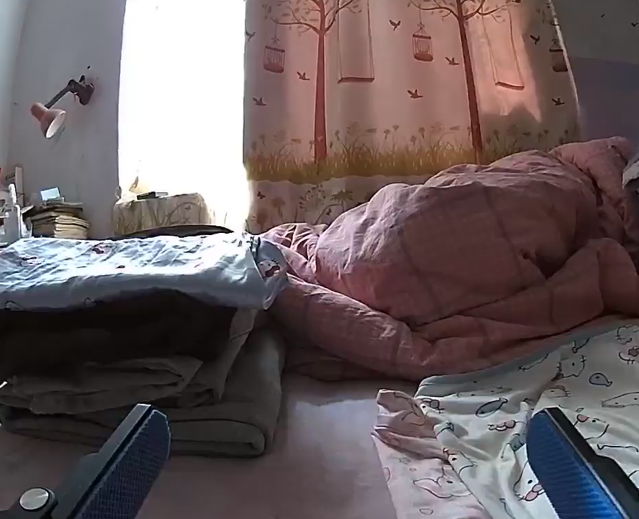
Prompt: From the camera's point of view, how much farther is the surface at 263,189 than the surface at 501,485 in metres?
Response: 1.18 meters

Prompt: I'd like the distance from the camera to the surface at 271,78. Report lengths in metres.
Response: 1.39 meters

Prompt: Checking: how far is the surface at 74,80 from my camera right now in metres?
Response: 1.43 meters

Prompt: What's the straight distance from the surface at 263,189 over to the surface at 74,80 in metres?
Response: 0.97 meters

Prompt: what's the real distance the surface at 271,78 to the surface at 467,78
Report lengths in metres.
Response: 0.69 meters

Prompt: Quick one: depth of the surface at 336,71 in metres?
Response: 1.40 meters

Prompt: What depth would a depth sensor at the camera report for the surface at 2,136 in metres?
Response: 1.53 meters

